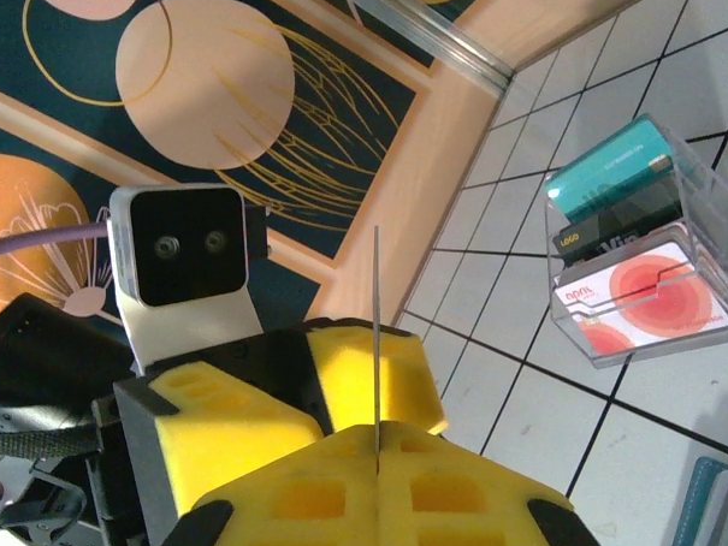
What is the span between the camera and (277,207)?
0.734 m

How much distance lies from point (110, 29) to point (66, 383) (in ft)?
2.105

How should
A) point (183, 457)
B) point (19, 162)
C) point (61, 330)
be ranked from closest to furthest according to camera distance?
point (183, 457) → point (61, 330) → point (19, 162)

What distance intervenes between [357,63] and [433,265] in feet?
1.138

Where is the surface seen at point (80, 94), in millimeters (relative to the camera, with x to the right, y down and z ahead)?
(-395, -249, 657)

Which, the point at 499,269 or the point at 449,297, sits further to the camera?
the point at 449,297

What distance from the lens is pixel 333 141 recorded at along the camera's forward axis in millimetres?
749

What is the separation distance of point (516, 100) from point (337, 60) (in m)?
0.281

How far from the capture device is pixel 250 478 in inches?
2.73

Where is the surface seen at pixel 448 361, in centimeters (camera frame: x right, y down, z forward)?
(9.3, 9.7, 52.1)

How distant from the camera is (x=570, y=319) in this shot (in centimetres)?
33.0

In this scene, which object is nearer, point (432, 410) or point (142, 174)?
point (432, 410)

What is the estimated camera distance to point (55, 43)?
25.40 inches

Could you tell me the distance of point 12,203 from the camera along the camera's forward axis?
2.109 ft

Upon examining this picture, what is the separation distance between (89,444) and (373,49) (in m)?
0.714

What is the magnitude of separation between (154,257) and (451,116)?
28.10 inches

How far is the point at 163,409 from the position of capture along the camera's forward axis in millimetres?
112

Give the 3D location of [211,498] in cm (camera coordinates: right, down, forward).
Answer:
(-2.1, 3.1, 6.5)

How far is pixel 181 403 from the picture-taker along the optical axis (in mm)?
115

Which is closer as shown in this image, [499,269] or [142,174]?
[499,269]

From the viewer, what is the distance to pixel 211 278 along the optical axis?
0.181 m

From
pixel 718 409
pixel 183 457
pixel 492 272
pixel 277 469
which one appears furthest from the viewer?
pixel 492 272

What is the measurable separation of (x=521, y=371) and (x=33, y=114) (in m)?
0.700
